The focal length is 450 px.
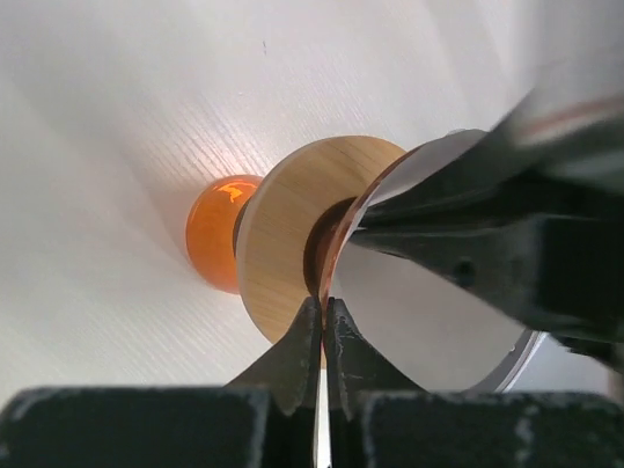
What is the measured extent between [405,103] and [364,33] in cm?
7.3

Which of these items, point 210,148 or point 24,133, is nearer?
point 24,133

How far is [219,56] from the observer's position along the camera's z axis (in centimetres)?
33.7

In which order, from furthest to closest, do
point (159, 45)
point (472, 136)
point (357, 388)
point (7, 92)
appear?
point (159, 45)
point (7, 92)
point (472, 136)
point (357, 388)

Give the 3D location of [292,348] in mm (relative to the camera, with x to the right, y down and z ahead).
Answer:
(-4, 25, 100)

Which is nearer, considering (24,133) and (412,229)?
(412,229)

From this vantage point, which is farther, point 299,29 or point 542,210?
point 299,29

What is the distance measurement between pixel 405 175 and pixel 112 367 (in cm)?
24.4

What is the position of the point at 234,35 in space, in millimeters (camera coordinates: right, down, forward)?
(-57, -147, 342)

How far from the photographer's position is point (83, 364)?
11.70 inches

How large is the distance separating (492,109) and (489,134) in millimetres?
404

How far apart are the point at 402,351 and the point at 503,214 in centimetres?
8.5

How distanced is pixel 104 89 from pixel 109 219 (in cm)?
8.4

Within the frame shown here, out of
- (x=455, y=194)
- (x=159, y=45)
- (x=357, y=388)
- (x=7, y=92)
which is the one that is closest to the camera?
(x=357, y=388)

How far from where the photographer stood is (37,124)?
28.2 centimetres

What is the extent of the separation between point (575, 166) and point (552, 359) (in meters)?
0.56

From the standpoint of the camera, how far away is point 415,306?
0.20m

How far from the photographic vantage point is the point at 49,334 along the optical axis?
0.942ft

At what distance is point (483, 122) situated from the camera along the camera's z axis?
481 mm

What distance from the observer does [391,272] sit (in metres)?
0.20

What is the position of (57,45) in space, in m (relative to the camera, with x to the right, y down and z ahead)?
(-0.156, -0.115, 0.286)

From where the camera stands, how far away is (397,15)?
0.42 m

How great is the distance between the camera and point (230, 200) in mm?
313
